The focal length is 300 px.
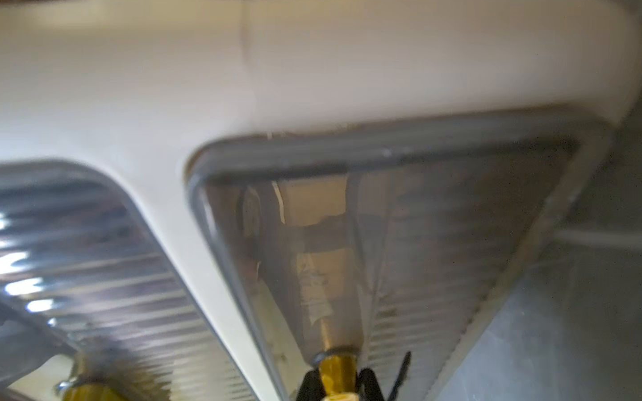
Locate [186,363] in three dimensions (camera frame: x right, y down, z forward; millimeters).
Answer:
(-39, 44, 87)

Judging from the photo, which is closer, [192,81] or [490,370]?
[192,81]

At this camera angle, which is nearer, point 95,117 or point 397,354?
point 95,117

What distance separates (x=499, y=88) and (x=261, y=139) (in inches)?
1.43

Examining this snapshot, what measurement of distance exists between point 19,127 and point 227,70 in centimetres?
2.8

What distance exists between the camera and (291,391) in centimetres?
10.4

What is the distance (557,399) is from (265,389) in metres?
0.09

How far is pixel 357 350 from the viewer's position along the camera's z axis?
0.09 metres

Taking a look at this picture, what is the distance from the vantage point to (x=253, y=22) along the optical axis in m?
0.04

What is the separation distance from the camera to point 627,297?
0.197 feet

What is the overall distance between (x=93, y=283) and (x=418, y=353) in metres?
0.09

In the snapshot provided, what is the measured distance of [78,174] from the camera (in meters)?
0.04

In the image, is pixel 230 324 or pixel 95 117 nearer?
pixel 95 117

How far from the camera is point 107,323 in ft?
0.23

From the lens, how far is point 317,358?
91 mm

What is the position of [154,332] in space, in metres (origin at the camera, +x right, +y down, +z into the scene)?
(-0.041, 0.031, 0.075)

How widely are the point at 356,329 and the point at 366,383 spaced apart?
0.01 meters

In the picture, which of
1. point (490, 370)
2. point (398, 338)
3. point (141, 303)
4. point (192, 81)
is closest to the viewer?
point (192, 81)

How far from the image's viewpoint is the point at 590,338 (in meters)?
0.07

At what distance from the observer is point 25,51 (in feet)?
0.14

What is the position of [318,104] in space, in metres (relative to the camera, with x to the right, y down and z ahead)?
(0.000, -0.013, 0.043)

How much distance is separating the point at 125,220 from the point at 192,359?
0.173 ft

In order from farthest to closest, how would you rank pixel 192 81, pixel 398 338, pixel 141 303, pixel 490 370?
pixel 490 370, pixel 398 338, pixel 141 303, pixel 192 81
